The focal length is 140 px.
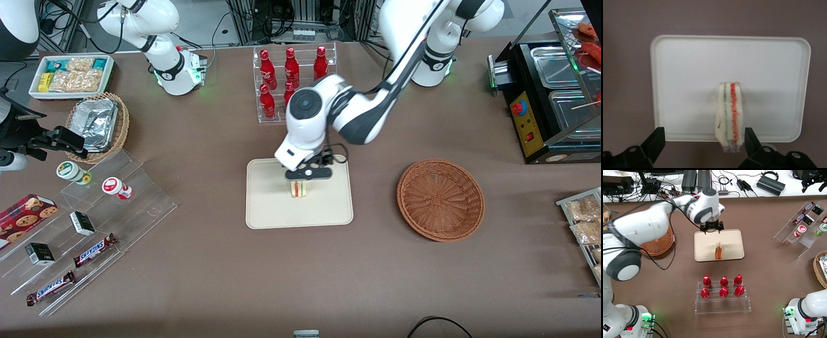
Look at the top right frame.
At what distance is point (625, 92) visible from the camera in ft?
1.122

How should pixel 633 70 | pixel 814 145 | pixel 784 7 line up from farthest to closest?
pixel 814 145
pixel 633 70
pixel 784 7

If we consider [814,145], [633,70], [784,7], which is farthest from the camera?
[814,145]

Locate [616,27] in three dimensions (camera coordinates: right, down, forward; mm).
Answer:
(-235, -137, 318)

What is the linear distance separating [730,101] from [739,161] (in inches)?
7.88

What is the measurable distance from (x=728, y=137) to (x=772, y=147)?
179 mm

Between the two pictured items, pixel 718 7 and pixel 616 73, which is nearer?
pixel 718 7

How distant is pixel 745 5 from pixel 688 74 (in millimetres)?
208

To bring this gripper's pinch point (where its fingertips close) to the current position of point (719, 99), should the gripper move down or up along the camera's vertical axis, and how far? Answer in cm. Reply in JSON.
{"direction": "up", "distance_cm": 2.2}

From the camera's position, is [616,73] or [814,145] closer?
[616,73]

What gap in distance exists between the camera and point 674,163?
374 millimetres

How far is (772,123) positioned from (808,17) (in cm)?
27.1

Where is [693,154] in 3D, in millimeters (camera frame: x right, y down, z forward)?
(-61, 189, 370)

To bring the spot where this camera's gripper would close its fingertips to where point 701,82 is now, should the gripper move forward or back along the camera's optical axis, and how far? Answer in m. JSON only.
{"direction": "forward", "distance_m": 0.174}

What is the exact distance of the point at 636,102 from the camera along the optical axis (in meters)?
0.346

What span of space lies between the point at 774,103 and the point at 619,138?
418 mm

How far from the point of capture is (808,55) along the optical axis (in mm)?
325

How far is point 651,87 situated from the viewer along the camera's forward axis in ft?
1.116

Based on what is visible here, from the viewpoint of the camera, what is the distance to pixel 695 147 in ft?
1.203

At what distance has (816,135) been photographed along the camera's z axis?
0.360 metres

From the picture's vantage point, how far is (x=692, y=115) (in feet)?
1.149

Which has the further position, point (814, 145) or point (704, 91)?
point (814, 145)

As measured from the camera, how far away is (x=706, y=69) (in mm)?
332

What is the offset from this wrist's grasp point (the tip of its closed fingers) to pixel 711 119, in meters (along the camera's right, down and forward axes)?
(0.001, 0.035, 0.189)

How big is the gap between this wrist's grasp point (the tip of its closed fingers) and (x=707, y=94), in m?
0.182

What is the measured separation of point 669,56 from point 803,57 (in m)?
0.325

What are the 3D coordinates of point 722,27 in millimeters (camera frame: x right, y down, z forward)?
(15, -136, 318)
